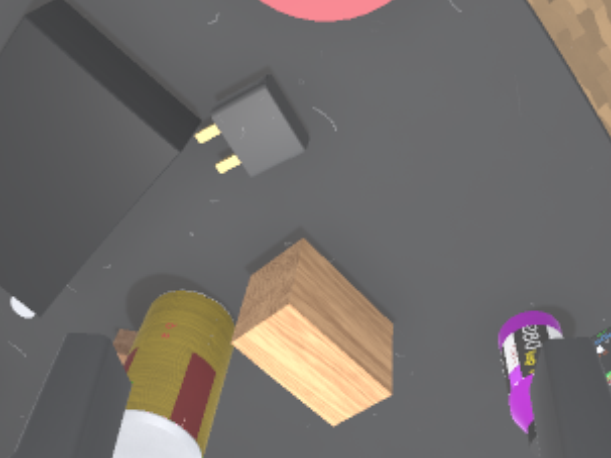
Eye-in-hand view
Tell me how far into the scene the can at <174, 386> sits, measured from the camera. Use m.
=> 0.379 m.
does the camera sit more than 1 m from the spot at <341, 251>
=> No.
Find the depth of the spot at <7, 138>. Use m.
=> 0.359 m.
